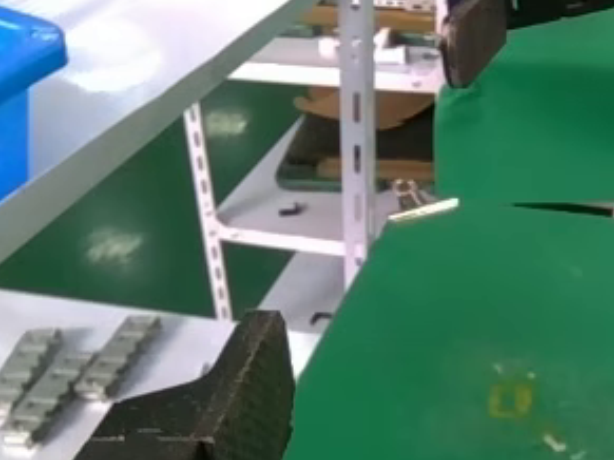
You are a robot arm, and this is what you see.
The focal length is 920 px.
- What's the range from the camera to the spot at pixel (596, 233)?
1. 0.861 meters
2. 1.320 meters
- 1.
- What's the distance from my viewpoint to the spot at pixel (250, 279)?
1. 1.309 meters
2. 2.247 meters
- 2.
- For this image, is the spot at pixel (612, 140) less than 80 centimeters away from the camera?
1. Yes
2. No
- 2.
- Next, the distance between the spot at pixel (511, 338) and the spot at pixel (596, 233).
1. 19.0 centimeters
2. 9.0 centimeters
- 1.
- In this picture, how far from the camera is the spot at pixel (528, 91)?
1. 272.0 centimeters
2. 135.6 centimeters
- 2.
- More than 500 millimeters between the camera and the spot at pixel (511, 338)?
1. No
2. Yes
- 2.
